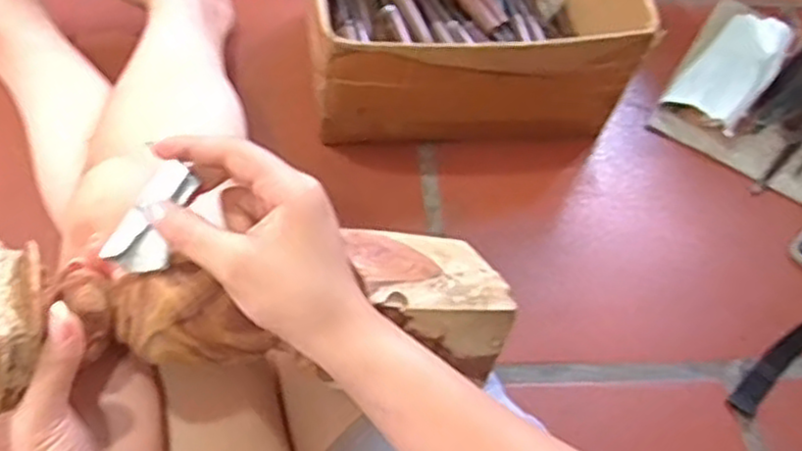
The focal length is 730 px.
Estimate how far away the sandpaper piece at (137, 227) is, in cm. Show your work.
Endpoints: (195, 171), (122, 272)
Physical size ≈ 6.5 cm
Apparent size = √((195 − 122)² + (272 − 171)²) = 125 px
Depth = focal length × physical size ÷ apparent size = 730 × 6.5 ÷ 125 = 38.0 cm
